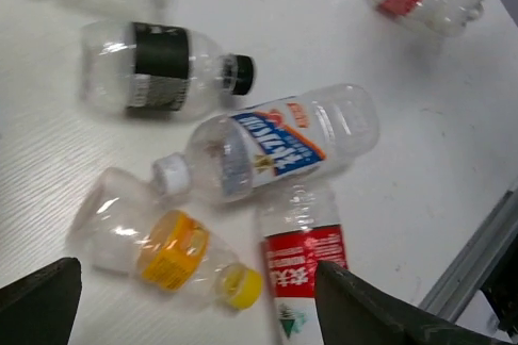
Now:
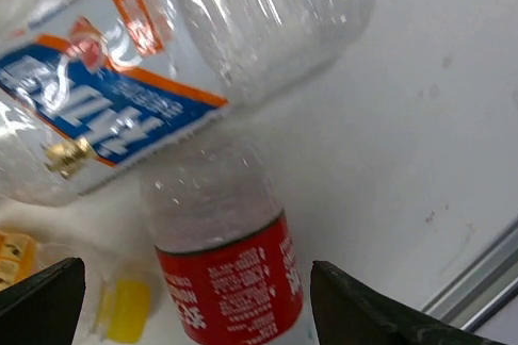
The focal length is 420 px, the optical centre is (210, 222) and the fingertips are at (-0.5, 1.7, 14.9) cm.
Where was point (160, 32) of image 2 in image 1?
[306, 120]
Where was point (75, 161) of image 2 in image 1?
[264, 165]
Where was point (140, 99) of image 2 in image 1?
[295, 145]
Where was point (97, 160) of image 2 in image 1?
[272, 168]
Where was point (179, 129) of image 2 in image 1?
[307, 165]
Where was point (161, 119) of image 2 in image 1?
[302, 156]
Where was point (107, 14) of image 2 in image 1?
[284, 109]
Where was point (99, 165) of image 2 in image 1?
[272, 172]
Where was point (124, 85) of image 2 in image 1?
[289, 137]
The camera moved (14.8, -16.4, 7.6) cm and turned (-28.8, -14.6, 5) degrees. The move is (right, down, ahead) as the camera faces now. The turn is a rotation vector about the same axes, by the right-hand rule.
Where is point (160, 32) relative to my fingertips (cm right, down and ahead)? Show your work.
In image 1: (306, 120)
Lens distortion: small
Corrected for the turn = (306, 120) rotated by (28.8, 14.6, -5) degrees = (463, -217)
Disparity in x = 463 - 160 = 303 px
Pixels from centre = 463 - 210 = 253 px
Depth = (focal length × move right - pixels from centre × move ahead) / disparity = (420 × 14.8 - 253 × 7.6) / 303 = (6216 - 1922.8) / 303 = 4293.2 / 303 = 14.2 cm
Right of the camera = (x - centre x) × depth / focal length = (160 - 210) × 14.2 / 420 = -1.7 cm
Down from the camera = (y - centre y) × depth / focal length = (32 - 222) × 14.2 / 420 = -6.4 cm
Offset = (right, down, depth) - fingertips = (-1.7, -6.4, 14.2) - (-0.5, 1.7, 14.9) = (-1.2, -8.1, -0.7) cm
Would closing now pinch that exact spot? no
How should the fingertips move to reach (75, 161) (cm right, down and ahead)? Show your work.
In image 1: (264, 165)
Lens distortion: small
Corrected for the turn = (264, 165) rotated by (28.8, 14.6, -5) degrees = (392, -119)
Disparity in x = 392 - 75 = 317 px
Pixels from centre = 392 - 210 = 182 px
Depth = (focal length × move right - pixels from centre × move ahead) / disparity = (420 × 14.8 - 182 × 7.6) / 317 = (6216 - 1383.2) / 317 = 4832.8 / 317 = 15.2 cm
Right of the camera = (x - centre x) × depth / focal length = (75 - 210) × 15.2 / 420 = -4.9 cm
Down from the camera = (y - centre y) × depth / focal length = (161 - 222) × 15.2 / 420 = -2.2 cm
Offset = (right, down, depth) - fingertips = (-4.9, -2.2, 15.2) - (-0.5, 1.7, 14.9) = (-4.4, -3.9, 0.3) cm
Would closing now pinch that exact spot? no
